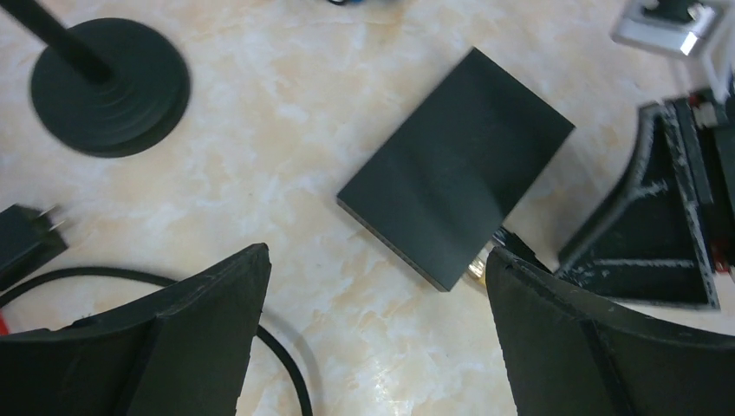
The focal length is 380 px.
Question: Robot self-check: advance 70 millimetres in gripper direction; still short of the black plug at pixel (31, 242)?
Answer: No.

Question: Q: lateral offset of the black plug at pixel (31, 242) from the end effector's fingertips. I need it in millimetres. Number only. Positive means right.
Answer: -216

